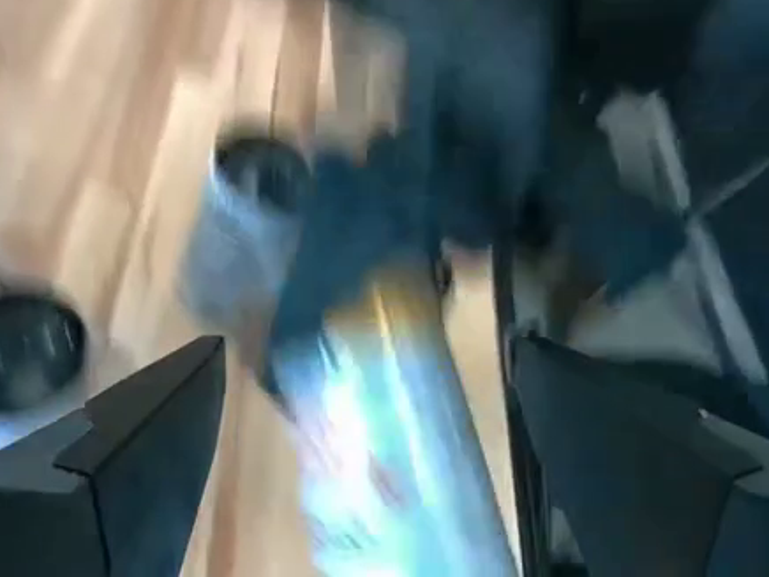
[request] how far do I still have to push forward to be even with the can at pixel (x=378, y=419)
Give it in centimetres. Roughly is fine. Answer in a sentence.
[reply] The remaining forward travel before the fingers are even with the can at pixel (x=378, y=419) is 3 centimetres.
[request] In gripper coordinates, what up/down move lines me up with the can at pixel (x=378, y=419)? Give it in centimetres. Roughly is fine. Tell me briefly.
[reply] It's 4 centimetres down.
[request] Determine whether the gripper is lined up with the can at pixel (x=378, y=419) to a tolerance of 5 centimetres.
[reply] yes
